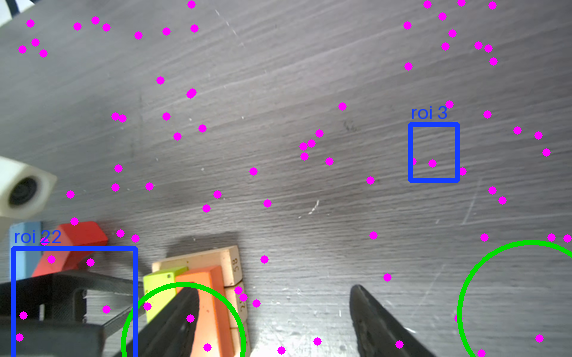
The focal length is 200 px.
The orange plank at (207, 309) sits 3.4 in from the camera.
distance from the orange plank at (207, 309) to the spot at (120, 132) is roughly 8.6 in
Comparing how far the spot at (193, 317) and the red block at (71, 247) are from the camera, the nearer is the spot at (193, 317).
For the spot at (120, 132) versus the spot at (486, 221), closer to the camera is the spot at (486, 221).
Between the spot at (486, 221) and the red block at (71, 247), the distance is 12.5 in.
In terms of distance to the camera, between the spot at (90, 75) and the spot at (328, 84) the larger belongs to the spot at (90, 75).
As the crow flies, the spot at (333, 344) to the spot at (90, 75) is 14.4 in.
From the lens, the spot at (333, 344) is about 5.4 in away.
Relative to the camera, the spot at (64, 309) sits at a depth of 6.2 in.
